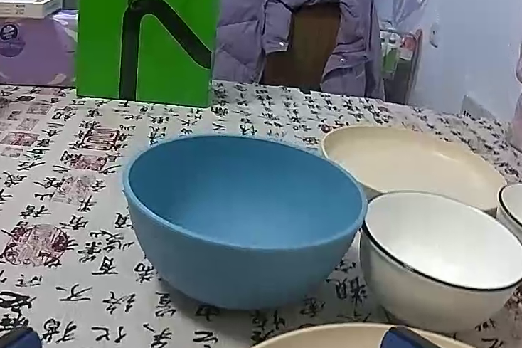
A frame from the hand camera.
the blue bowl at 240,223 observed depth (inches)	14.8
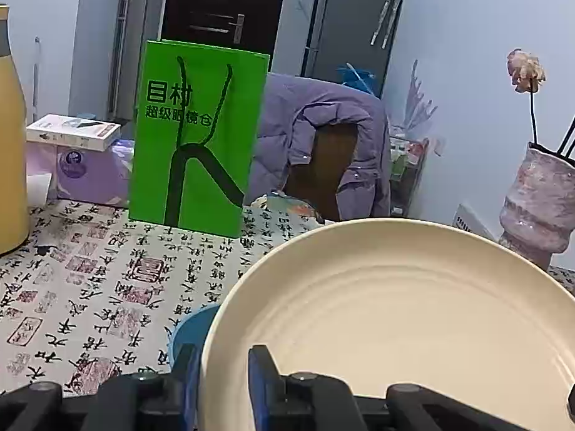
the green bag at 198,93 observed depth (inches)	24.5
